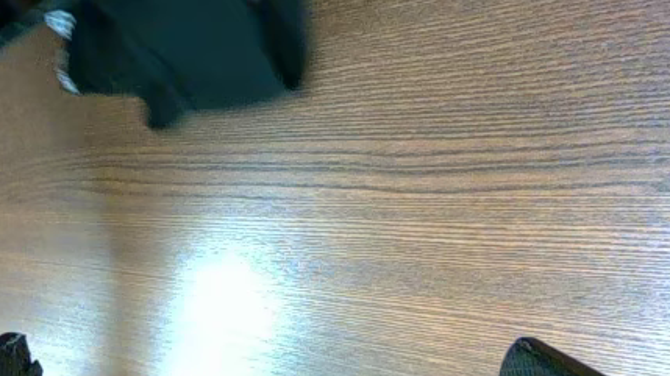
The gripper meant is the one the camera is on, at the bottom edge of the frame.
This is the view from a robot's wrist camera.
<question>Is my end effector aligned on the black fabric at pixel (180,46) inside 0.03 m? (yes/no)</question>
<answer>No</answer>
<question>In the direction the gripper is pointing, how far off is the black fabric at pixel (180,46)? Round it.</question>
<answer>0.23 m</answer>
